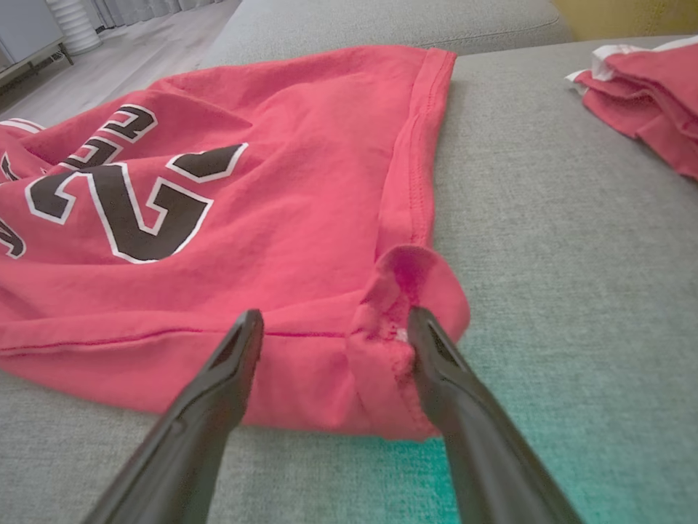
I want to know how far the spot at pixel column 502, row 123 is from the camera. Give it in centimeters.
The camera is 21.2cm from the spot at pixel column 502, row 123.
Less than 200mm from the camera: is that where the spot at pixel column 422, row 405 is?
yes
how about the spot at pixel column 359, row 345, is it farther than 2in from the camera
yes
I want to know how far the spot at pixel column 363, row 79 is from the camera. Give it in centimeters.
Depth: 24.0cm.
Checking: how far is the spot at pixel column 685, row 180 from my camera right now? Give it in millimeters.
The camera is 162mm from the spot at pixel column 685, row 180.
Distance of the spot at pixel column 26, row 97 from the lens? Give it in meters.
Maybe 2.025m.
